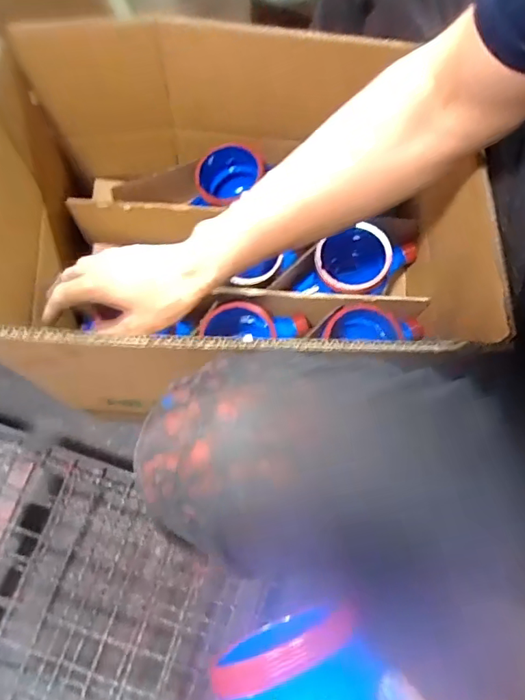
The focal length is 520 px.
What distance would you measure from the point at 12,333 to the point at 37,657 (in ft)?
1.295

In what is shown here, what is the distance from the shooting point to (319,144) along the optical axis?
396 mm

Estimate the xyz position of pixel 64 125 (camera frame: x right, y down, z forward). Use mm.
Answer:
(-216, -245, 556)

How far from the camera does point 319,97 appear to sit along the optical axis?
0.542 m

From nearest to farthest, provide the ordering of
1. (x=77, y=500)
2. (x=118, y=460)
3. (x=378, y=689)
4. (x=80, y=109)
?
(x=378, y=689), (x=80, y=109), (x=77, y=500), (x=118, y=460)

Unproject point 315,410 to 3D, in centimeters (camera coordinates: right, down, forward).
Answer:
(2.7, 3.1, 27.2)

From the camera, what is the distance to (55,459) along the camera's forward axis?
0.606 meters

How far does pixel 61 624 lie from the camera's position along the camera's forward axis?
56.7 centimetres

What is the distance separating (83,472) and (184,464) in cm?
37.6

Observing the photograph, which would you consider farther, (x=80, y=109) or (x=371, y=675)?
(x=80, y=109)

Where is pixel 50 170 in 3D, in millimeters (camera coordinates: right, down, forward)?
(-227, -193, 548)

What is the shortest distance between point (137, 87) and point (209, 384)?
1.254 ft

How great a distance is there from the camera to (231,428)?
26.7cm

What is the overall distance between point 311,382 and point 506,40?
0.220m

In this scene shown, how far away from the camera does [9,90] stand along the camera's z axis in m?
0.459

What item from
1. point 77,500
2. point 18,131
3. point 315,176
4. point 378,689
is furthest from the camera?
point 77,500

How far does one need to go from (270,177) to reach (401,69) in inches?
4.75

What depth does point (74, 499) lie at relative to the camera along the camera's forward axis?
23.32 inches

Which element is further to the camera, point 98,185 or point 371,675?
point 98,185

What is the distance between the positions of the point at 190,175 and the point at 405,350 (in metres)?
0.349

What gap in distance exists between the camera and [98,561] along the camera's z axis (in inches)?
23.08

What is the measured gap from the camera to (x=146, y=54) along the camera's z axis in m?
0.477

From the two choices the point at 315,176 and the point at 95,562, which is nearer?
the point at 315,176
